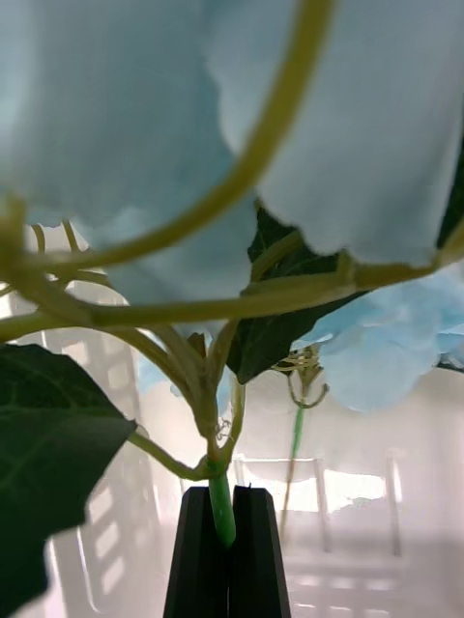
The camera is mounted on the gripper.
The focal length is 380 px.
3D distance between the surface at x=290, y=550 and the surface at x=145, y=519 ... 11.4cm
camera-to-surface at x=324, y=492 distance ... 27.5cm
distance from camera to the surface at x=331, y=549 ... 27.8cm
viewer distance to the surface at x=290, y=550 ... 28.6cm
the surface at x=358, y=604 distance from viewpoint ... 27.0cm
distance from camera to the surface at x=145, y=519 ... 29.2cm
